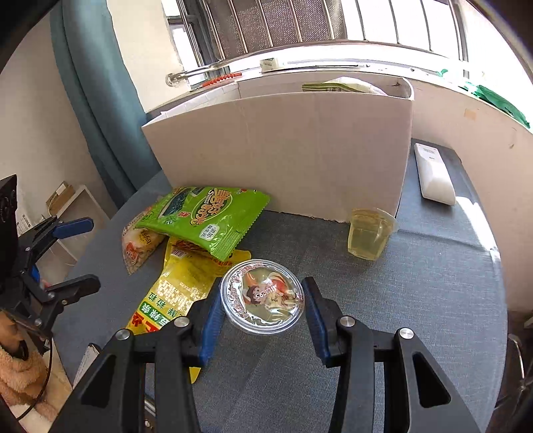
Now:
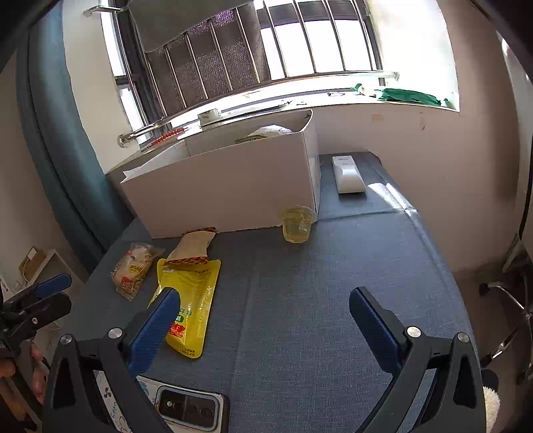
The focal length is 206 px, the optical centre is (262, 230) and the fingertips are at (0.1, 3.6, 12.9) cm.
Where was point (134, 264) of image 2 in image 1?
[146, 230]
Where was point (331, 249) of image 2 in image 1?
[402, 283]
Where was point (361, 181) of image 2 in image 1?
[452, 190]
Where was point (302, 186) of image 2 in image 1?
[391, 176]
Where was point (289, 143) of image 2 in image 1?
[390, 109]
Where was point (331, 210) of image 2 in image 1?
[410, 218]
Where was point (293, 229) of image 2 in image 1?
[364, 238]
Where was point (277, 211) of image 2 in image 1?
[346, 203]
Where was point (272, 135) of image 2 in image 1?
[363, 90]
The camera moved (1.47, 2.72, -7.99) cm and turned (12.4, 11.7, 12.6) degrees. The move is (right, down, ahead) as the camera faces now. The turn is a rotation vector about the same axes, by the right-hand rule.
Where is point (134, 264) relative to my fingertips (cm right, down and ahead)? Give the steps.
Match in image 1: (146, 230)
Lens distortion: too large to triangulate
Depth by eye ≈ 25.9 cm
Right of the camera ≈ -19.1 cm
Down from the camera ≈ 5.1 cm
From the fingertips = (right, down, depth) − fingertips = (-19.1, 5.1, 25.9) − (0.1, 3.6, 12.9) = (-19.2, 1.5, 13.0) cm
If I closed now, would that point be between the fingertips? no
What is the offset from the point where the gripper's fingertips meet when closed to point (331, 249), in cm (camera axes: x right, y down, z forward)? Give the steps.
Match in image 1: (402, 283)
Lens distortion: significant, but it mostly cancels in the depth
Without the rotation = (402, 283) rotated by (-12.4, -11.7, -12.6) degrees = (366, 298)
Shift in y = 298 − 249 = 49 px
Pixels from centre = 298 − 230 = 68 px
Depth = (focal length × move down − pixels from centre × move ahead) ÷ shift = (206 × 2.72 − 68 × (-7.99)) ÷ 49 = (560.32 − (-543.32)) ÷ 49 = 1103.64 ÷ 49 = 22.5 cm
Right of the camera ≈ 7.8 cm
Down from the camera ≈ 2.2 cm
From the fingertips = (right, down, depth) − fingertips = (7.8, 2.2, 22.5) − (0.1, 3.6, 12.9) = (7.7, -1.4, 9.6) cm
If I closed now, would that point be between the fingertips? no
